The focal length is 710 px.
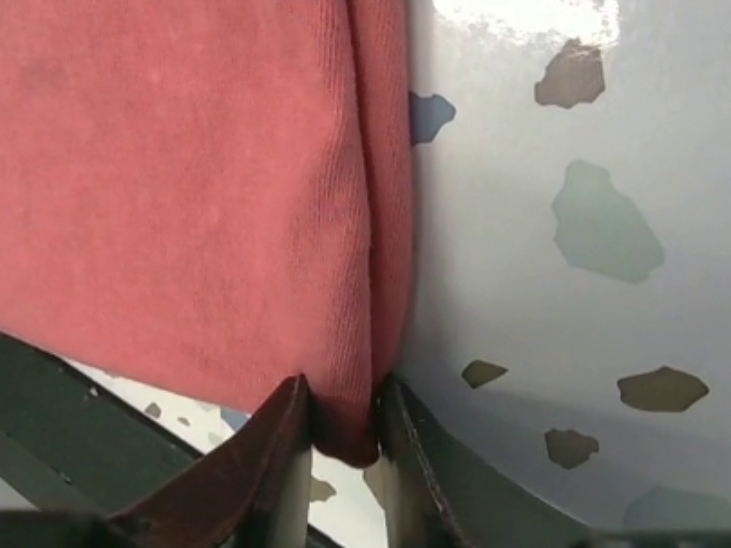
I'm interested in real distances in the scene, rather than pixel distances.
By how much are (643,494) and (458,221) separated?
0.058 metres

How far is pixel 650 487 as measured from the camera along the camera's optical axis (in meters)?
0.122

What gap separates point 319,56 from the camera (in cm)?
11.0

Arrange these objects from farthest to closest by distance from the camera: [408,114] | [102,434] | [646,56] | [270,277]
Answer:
[102,434]
[270,277]
[408,114]
[646,56]

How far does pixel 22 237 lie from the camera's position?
0.186m

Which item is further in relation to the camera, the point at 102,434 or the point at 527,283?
the point at 102,434

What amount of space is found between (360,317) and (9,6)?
0.100 m

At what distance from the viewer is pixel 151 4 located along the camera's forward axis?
12.8 cm

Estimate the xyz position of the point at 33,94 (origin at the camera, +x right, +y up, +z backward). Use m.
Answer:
(-0.074, 0.040, -0.159)

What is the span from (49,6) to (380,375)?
99 millimetres

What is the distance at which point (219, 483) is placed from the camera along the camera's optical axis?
0.282 feet

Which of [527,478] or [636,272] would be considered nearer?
[636,272]

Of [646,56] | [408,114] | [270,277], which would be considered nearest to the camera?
[646,56]

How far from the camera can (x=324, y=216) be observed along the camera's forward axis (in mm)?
120

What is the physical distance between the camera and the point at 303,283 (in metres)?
0.127

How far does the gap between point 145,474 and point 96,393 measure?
0.032 meters

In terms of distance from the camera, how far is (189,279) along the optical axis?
6.07 inches

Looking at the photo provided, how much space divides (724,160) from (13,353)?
0.250 metres

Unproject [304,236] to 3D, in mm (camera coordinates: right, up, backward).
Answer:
(-10, 6, -123)

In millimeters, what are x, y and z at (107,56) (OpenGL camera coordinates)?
(-51, 43, -140)

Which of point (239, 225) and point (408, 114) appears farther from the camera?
point (239, 225)

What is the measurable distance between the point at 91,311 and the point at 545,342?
11.8 centimetres

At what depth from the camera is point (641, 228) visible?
4.07 inches
